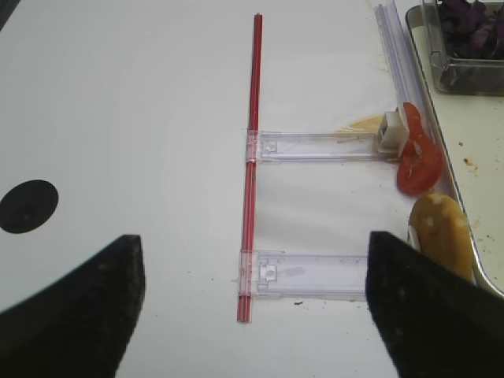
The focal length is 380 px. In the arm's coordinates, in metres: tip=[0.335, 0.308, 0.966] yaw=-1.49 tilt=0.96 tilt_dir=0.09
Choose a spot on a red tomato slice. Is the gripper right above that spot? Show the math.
Red tomato slice: pixel (420, 167)
Where the gripper would land: (258, 359)
Error right in the image ≈ 0.149 m
Error up in the image ≈ 0.150 m
Image right, in the arm's axes = (cos(yaw), sin(yaw)) = (cos(-1.49), sin(-1.49)) = (0.081, -0.997)
Image up, in the arm's axes = (-sin(yaw), cos(yaw)) = (0.997, 0.081)
Move = error right × image right + error up × image up = 0.149 × (0.081, -0.997) + 0.150 × (0.997, 0.081) = (0.162, -0.136) m
New position = tip + move = (0.335, 0.308) + (0.162, -0.136) = (0.497, 0.172) m
Distance to move = √(0.162² + (-0.136)²) = 0.212 m
Lined up (within 0.02 m)? 0.212 ≥ 0.02, so no
